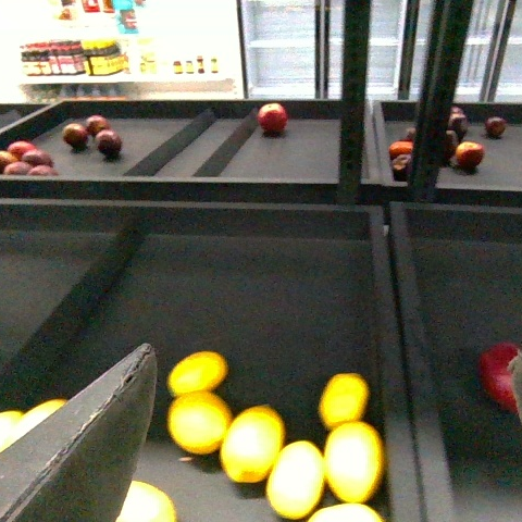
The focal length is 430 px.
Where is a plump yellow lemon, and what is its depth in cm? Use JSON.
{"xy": [296, 505], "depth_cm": 43.6}
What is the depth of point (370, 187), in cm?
91.5
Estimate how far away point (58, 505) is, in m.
0.066
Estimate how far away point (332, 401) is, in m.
0.534
